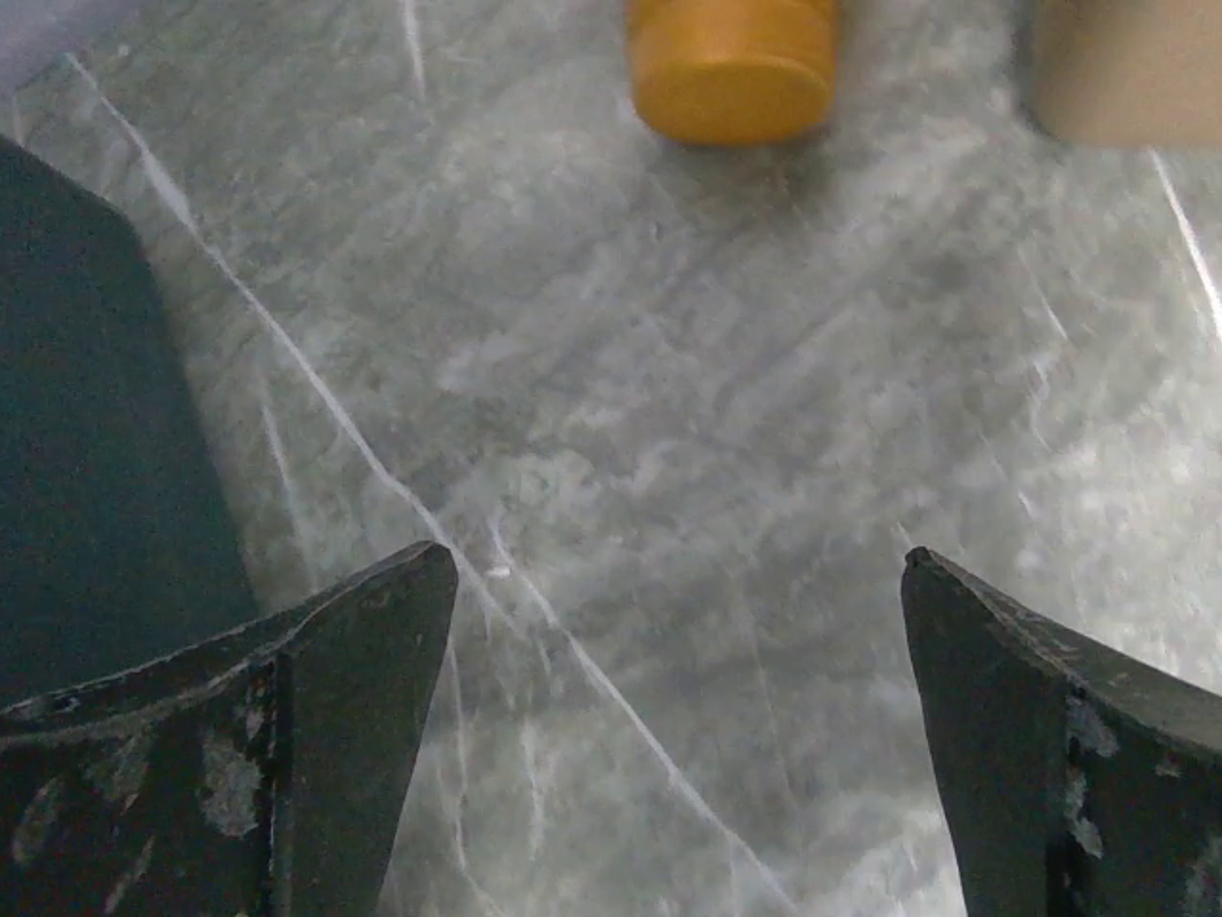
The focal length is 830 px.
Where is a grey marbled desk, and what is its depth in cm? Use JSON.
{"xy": [821, 440], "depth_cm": 17.1}
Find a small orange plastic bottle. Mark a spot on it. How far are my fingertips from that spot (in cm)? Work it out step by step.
Where the fingertips would meet: at (676, 560), depth ≈ 14.9 cm
Small orange plastic bottle: at (734, 58), depth ≈ 14.9 cm
Forward = object depth - fingertip depth = 14.9 - 14.9 = 0.0 cm
Right of the fingertips ≈ 1.0 cm
Down from the fingertips ≈ -9.1 cm
Total distance = √(forward² + right² + down²) = √(0.0² + 1.0² + (-9.1)²) = 9.2 cm
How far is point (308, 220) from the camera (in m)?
0.19
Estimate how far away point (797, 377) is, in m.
0.17
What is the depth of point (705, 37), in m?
0.15
